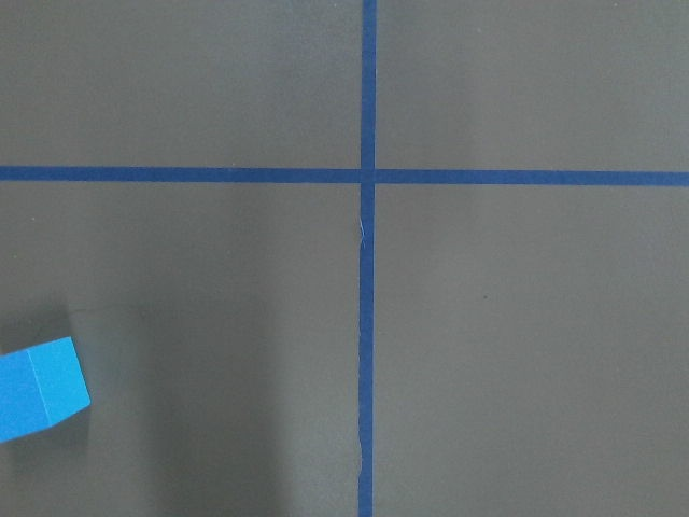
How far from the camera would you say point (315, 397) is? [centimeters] 34.8 centimeters
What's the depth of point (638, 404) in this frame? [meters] 0.358 meters
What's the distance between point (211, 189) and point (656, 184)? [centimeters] 31.7 centimeters
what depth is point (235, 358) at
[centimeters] 34.6 centimeters
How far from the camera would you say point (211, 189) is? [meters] 0.344 meters
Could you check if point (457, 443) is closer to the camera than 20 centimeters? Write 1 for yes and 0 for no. 0
